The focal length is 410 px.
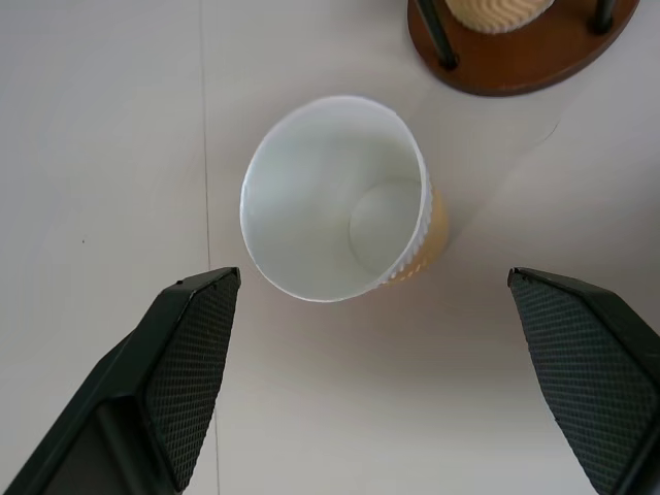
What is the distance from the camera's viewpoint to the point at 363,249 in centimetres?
21.9

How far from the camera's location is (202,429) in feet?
0.253

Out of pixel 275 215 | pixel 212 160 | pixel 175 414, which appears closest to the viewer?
pixel 175 414

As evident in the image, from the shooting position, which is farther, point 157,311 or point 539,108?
point 539,108

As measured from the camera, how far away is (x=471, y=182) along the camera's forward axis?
209 millimetres

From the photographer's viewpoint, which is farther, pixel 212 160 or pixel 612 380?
pixel 212 160

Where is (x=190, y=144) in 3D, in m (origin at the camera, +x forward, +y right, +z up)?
(0.290, -0.102, 0.075)

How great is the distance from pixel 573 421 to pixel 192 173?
271 millimetres

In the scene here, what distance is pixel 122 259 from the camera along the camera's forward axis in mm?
318

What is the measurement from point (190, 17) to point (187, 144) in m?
0.099

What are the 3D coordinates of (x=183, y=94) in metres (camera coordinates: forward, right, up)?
(0.297, -0.110, 0.115)

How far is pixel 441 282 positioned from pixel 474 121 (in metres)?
0.086

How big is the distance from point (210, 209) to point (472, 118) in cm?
17.6

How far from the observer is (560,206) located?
190 millimetres

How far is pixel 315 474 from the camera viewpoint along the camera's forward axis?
0.761 feet

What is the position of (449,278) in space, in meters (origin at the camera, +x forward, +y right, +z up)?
(0.206, 0.060, -0.016)

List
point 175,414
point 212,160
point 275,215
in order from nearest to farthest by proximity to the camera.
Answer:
point 175,414
point 275,215
point 212,160

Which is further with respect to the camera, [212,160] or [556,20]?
[212,160]

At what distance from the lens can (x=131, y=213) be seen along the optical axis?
31.5 cm

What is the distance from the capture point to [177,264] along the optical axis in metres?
0.286

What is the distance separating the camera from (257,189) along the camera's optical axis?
6.51 inches

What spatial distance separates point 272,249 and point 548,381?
4.25 inches

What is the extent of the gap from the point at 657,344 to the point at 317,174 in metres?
0.147
